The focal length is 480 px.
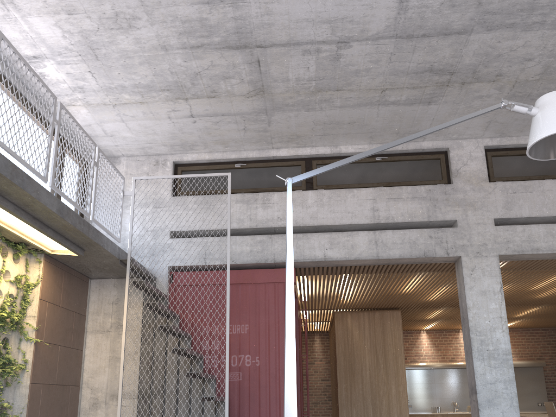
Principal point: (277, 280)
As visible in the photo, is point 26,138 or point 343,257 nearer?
point 26,138

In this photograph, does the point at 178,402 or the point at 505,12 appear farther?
the point at 178,402

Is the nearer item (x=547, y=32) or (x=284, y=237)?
(x=547, y=32)

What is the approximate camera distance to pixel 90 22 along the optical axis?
4.97 meters

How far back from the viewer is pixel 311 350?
14533 millimetres

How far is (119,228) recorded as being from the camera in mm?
6263

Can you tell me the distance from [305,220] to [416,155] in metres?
2.03

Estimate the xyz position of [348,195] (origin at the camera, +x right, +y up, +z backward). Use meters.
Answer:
(1.08, 1.29, -7.24)

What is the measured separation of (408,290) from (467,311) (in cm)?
245

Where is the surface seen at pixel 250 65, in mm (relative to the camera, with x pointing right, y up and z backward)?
(-332, 2547, -5646)

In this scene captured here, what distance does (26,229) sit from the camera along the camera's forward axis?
5101mm

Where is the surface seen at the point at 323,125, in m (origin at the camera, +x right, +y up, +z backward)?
(0.66, 2.25, -6.89)

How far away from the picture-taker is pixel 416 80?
5.95 metres

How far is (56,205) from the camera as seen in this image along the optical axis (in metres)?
4.70

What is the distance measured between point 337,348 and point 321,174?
4476 mm

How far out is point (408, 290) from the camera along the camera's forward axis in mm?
9125

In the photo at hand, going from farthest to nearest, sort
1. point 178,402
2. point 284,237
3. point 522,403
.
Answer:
point 522,403 → point 284,237 → point 178,402

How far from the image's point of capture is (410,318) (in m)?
12.4

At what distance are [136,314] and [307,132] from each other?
370 cm

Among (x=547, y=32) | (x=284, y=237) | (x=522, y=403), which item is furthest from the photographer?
(x=522, y=403)

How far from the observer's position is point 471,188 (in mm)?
7125

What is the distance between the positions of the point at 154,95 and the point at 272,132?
5.83 feet

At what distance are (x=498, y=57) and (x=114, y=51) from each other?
4.43 meters
